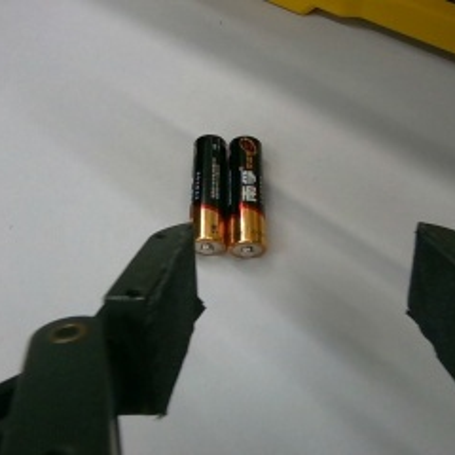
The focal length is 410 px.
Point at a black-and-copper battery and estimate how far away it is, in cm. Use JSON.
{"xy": [245, 194], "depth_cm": 15.5}
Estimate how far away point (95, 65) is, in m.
0.22
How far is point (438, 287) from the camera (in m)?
0.09
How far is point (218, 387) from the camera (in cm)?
13.3
